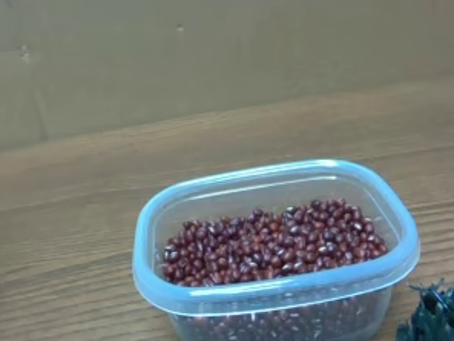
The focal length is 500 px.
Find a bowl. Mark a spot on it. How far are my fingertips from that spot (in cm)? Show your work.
Where the fingertips would meet: at (171, 317), depth ≈ 9.5 cm
Bowl: at (296, 315), depth ≈ 26.3 cm
Ahead = object depth - fingertip depth = 26.3 - 9.5 = 16.8 cm
Right of the fingertips ≈ 6.6 cm
Down from the fingertips ≈ 6.1 cm
Distance = √(ahead² + right² + down²) = √(16.8² + 6.6² + 6.1²) = 19.1 cm
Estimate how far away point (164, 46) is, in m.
0.61
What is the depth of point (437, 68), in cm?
62.8
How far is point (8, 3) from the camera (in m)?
0.59
